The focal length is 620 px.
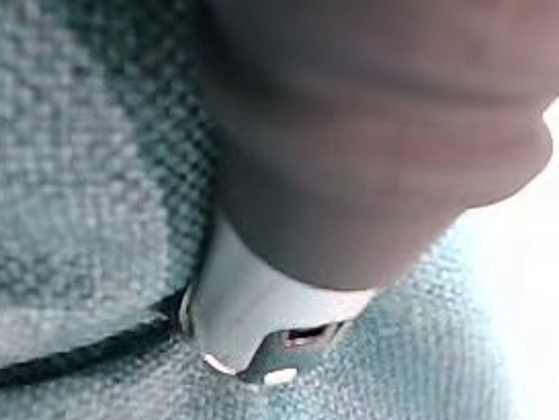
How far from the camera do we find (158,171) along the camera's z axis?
82mm

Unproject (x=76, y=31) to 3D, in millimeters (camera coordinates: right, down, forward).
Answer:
(-25, -22, 74)

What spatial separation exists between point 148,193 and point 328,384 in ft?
0.159

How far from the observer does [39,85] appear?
0.241 ft

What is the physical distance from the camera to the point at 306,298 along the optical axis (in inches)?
3.32

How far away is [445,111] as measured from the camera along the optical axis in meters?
0.074

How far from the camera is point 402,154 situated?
7.6 centimetres

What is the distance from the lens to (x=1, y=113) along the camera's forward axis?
2.81 inches

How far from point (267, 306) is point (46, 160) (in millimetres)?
35

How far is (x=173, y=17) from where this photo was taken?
0.261ft

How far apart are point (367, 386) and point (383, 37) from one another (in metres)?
0.065

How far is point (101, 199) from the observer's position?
7.9cm

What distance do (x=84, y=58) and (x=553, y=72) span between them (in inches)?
2.17

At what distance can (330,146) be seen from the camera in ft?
0.249

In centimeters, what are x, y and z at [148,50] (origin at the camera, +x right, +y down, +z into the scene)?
(-1.7, -2.0, 7.9)

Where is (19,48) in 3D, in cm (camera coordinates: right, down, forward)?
(-3.1, -1.9, 7.2)
